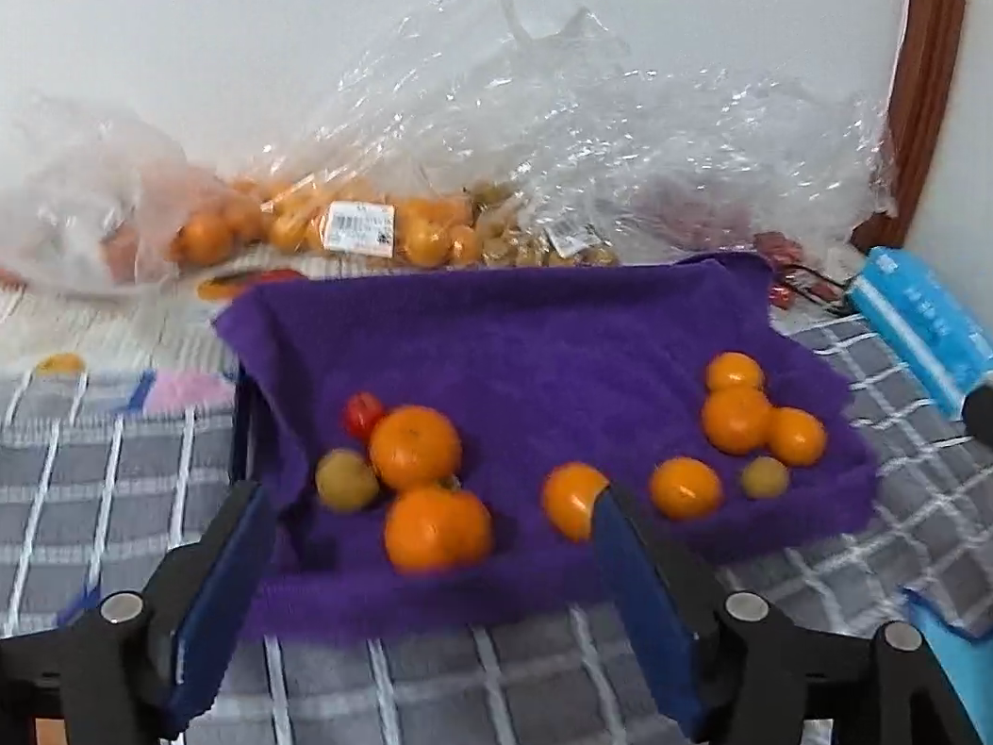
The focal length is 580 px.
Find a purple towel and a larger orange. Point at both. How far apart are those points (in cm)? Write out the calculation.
Purple towel: pixel (550, 366), depth ≈ 34.6 cm
Larger orange: pixel (414, 443), depth ≈ 25.4 cm
Offset in the image plane ≈ 8.5 cm
Depth offset = 34.6 - 25.4 = 9.2 cm
Total distance = √(offset in the image plane² + depth offset²) = √(8.5² + 9.2²) = 12.5 cm
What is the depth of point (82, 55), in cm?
39.4
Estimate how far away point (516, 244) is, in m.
0.425
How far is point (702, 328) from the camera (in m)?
0.375
